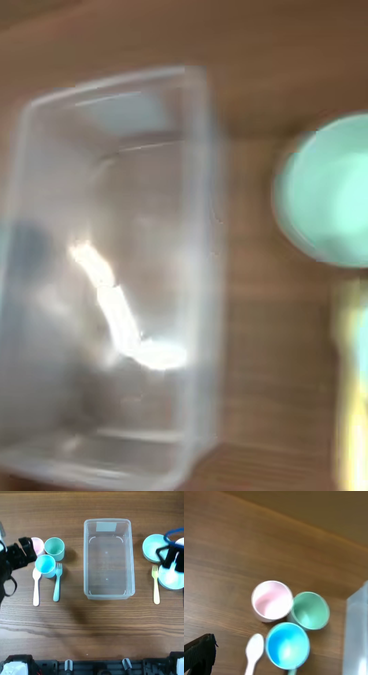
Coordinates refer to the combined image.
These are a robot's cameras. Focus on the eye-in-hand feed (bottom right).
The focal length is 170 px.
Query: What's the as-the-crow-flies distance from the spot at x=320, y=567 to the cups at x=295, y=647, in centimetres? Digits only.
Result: 24.7
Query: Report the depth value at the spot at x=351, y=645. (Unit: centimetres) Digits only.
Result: 35.4
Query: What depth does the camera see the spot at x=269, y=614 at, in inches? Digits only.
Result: 15.2
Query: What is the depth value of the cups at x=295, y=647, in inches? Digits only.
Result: 12.5
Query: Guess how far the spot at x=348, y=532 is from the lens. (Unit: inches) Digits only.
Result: 20.5
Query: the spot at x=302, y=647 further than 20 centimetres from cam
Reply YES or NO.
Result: YES
